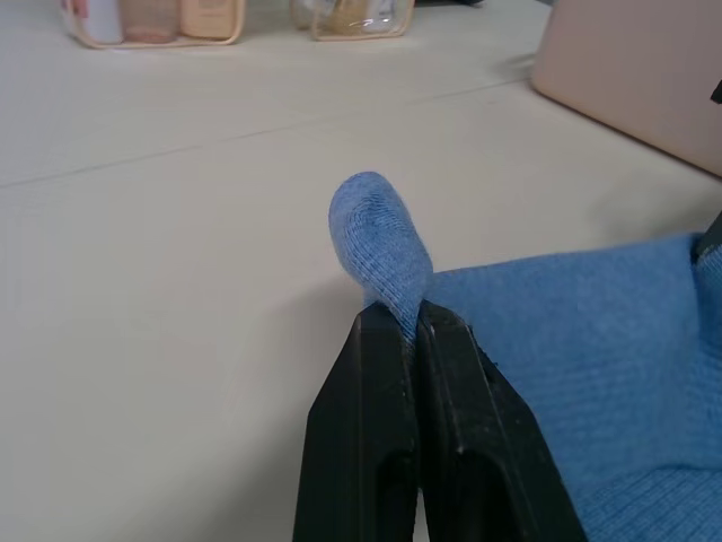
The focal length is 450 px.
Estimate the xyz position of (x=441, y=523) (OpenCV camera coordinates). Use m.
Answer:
(0.012, 0.036, 0.062)

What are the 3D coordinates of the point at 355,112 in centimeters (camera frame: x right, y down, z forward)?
(-0.2, -10.7, 30.4)

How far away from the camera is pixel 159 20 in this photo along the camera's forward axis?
1.044 feet

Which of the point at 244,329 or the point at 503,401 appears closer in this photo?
the point at 503,401

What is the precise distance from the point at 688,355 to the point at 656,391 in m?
0.020

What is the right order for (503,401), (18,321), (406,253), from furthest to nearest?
(18,321) → (406,253) → (503,401)

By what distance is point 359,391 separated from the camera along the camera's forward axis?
6.4 cm

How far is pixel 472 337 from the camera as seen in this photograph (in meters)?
0.075

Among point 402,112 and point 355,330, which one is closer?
point 355,330

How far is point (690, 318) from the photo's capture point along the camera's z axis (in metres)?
0.127

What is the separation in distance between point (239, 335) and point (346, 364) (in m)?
0.090

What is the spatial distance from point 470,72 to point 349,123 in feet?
0.580

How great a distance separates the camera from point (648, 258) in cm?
13.2

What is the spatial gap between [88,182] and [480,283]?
183 mm

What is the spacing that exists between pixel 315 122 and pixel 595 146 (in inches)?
8.11

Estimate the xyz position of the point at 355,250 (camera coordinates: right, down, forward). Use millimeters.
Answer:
(-1, -4, 90)

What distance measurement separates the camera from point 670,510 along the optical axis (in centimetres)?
10.5

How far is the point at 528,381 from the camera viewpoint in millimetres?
110

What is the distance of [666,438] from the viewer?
0.375ft

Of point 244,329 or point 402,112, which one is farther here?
point 402,112

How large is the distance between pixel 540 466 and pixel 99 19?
1.196 ft

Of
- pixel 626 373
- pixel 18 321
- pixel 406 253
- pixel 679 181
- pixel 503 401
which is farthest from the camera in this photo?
pixel 679 181

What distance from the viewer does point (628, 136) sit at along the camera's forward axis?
35.2cm
